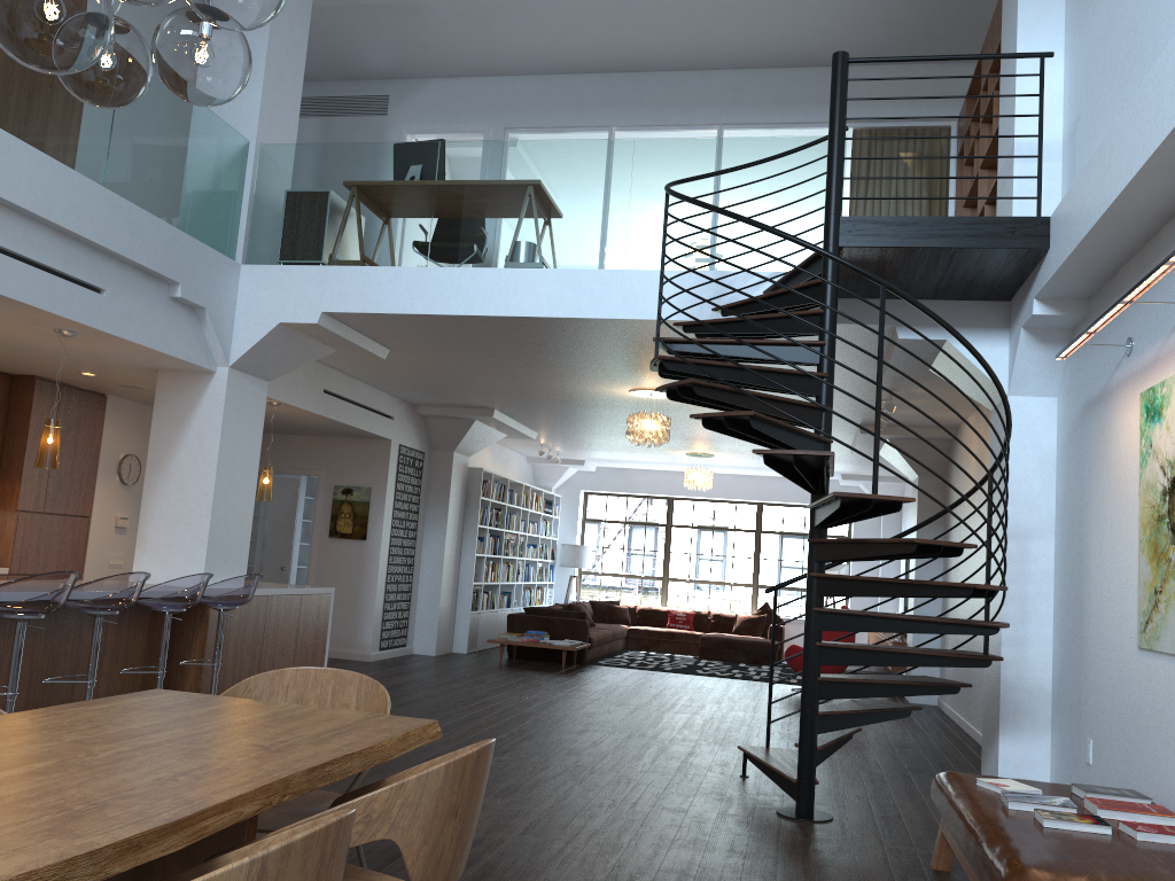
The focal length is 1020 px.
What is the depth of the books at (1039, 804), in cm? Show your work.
Endpoints: (1001, 800), (1076, 805)
Real size ≈ 29.1 cm
Apparent size = √((1076 − 1001)² + (805 − 800)²) = 75 px
Distance from the camera = focal length × real size ÷ apparent size = 1020 × 29.1 ÷ 75 = 395.8 cm
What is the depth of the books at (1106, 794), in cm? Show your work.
Endpoints: (1071, 790), (1152, 800)
Real size ≈ 34.0 cm
Apparent size = √((1152 − 1071)² + (800 − 790)²) = 82 px
Distance from the camera = focal length × real size ÷ apparent size = 1020 × 34.0 ÷ 82 = 422.9 cm
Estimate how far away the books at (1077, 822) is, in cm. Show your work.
Endpoints: (1034, 817), (1111, 826)
Real size ≈ 27.9 cm
Apparent size = √((1111 − 1034)² + (826 − 817)²) = 78 px
Distance from the camera = focal length × real size ÷ apparent size = 1020 × 27.9 ÷ 78 = 364.8 cm
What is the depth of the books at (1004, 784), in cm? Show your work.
Endpoints: (977, 786), (1037, 787)
Real size ≈ 24.8 cm
Apparent size = √((1037 − 977)² + (787 − 786)²) = 60 px
Distance from the camera = focal length × real size ÷ apparent size = 1020 × 24.8 ÷ 60 = 421.6 cm
